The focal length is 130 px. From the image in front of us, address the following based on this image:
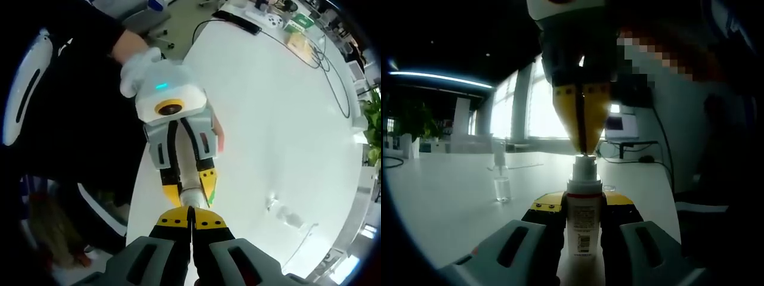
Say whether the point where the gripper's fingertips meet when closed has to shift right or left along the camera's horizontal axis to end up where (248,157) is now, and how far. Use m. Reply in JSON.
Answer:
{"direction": "right", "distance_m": 0.091}

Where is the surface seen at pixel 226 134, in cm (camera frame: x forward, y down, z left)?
(23.1, -2.4, -5.6)

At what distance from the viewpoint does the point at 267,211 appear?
22.8 cm

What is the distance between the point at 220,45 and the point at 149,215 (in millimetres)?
429

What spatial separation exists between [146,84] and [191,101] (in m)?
0.044

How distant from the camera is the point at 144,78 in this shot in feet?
0.302

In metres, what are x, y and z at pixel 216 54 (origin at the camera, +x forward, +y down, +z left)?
(0.234, -0.216, -0.048)

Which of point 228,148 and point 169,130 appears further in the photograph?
point 228,148

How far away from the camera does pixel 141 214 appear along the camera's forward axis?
0.734 feet

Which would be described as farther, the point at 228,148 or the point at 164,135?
the point at 228,148

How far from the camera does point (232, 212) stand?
0.228m

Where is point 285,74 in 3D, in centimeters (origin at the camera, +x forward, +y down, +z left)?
(23.7, -19.9, -24.4)

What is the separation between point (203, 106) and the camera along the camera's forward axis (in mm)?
141

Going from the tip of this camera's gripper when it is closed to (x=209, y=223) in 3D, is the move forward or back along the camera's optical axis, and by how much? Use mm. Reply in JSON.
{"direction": "back", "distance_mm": 53}

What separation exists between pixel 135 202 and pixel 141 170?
0.071 m

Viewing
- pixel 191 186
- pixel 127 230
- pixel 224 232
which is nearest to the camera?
pixel 224 232

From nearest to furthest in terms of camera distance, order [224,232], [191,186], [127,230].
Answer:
[224,232] < [191,186] < [127,230]

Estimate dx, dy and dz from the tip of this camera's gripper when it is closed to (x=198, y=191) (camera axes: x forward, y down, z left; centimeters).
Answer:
(1.5, -0.4, 0.9)

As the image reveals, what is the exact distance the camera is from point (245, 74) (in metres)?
0.234

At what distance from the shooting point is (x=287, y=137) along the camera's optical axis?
0.765 feet

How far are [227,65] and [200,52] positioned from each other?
2.83 inches

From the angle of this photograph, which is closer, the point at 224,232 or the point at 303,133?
the point at 224,232

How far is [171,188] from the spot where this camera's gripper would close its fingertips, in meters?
0.048

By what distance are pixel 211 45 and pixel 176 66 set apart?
0.237 m

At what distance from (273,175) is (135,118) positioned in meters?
0.322

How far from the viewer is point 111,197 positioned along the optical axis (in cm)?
26.7

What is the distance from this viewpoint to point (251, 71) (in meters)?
0.235
